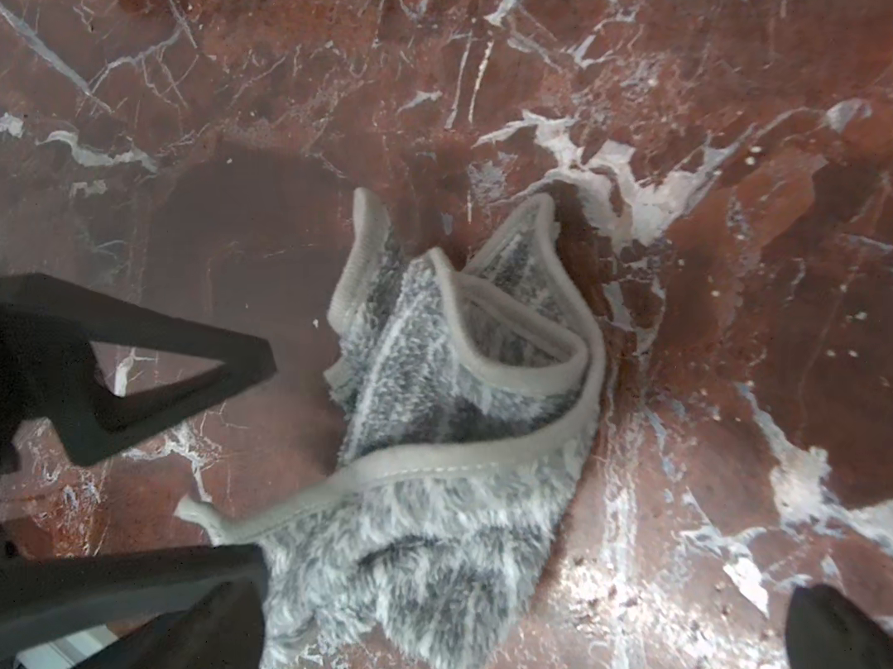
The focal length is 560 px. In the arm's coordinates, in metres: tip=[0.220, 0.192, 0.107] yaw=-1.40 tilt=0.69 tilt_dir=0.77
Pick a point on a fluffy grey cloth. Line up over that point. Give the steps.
Fluffy grey cloth: at (474, 454)
Going straight down, the gripper lands at: (652, 478)
Offset right in the picture ≈ -0.037 m
Offset up in the picture ≈ 0.013 m
Picture right, in the arm's axes = (cos(yaw), sin(yaw)) = (cos(-1.40), sin(-1.40)) = (0.170, -0.985)
Picture up, in the arm's axes = (-sin(yaw), cos(yaw)) = (0.985, 0.170)
Move = offset right * picture right + offset up * picture up = -0.037 * (0.170, -0.985) + 0.013 * (0.985, 0.170) = (0.007, 0.039) m
New position = tip + move = (0.220, 0.192) + (0.007, 0.039) = (0.227, 0.231) m
Distance to move = sqrt(0.007^2 + 0.039^2) = 0.040 m
Lined up already (within 0.02 m)? 0.040 >= 0.02, so no
